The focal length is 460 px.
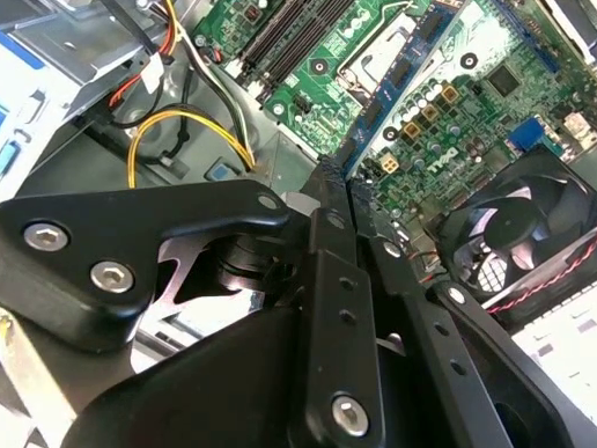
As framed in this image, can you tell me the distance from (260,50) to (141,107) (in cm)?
10.4

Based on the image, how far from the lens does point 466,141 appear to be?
1.157 feet

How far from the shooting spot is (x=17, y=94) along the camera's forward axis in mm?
186

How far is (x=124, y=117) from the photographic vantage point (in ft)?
1.153

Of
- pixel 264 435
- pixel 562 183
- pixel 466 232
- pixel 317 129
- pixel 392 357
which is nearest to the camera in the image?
pixel 264 435

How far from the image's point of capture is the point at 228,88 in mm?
340

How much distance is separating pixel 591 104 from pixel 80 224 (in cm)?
33.4

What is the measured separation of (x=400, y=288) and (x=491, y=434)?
0.135 ft

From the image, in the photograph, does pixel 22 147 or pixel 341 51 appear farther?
pixel 341 51

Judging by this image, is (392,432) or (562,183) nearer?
(392,432)

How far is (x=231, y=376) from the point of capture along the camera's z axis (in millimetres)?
69

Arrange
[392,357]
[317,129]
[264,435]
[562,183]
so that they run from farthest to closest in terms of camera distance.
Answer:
[317,129] → [562,183] → [392,357] → [264,435]

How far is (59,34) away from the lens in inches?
8.13

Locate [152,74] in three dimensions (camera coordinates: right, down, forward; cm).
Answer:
(-8.1, -8.3, 25.3)

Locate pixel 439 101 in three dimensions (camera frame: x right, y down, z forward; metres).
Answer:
(0.103, -0.090, 0.337)

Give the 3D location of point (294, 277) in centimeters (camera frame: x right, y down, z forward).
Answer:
(-0.1, 1.2, 10.8)

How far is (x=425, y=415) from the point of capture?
0.077 metres

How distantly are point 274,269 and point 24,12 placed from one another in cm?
17.5

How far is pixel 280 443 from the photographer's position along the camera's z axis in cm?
6.2

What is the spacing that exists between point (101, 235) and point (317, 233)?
0.051 m

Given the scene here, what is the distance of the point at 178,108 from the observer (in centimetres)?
32.0

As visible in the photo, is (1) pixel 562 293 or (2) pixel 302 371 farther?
(1) pixel 562 293

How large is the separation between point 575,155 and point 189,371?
338 mm
